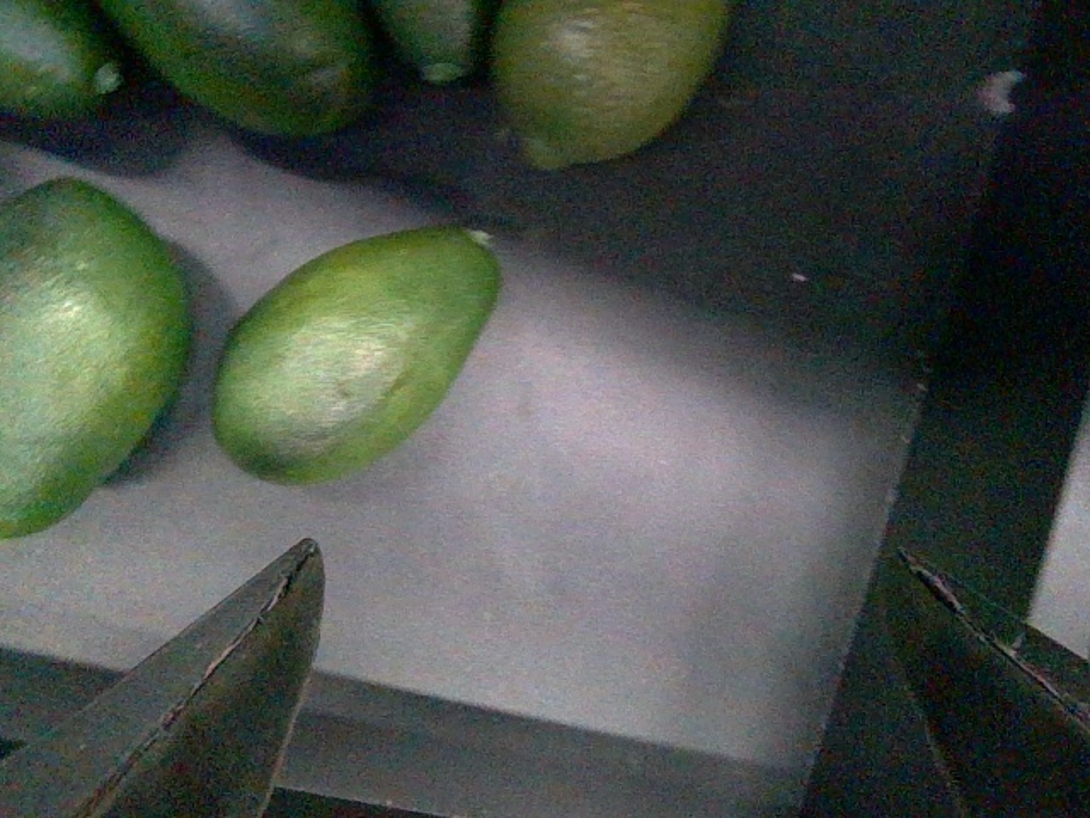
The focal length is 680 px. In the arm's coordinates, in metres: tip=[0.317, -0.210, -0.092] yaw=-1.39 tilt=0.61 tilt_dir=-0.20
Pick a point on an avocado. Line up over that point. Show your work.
Avocado: pixel (349, 358)
Where the gripper would land: (473, 501)
Offset right in the image ≈ -0.038 m
Offset up in the image ≈ 0.038 m
Image right, in the arm's axes = (cos(yaw), sin(yaw)) = (cos(-1.39), sin(-1.39)) = (0.180, -0.984)
Image up, in the arm's axes = (-sin(yaw), cos(yaw)) = (0.984, 0.180)
Move = offset right * image right + offset up * image up = -0.038 * (0.180, -0.984) + 0.038 * (0.984, 0.180) = (0.031, 0.044) m
Goal = tip + move = (0.317, -0.210) + (0.031, 0.044) = (0.348, -0.166) m
Distance to move = sqrt(0.031^2 + 0.044^2) = 0.054 m
Lined up before moving (within 0.02 m)? 0.054 >= 0.02, so no
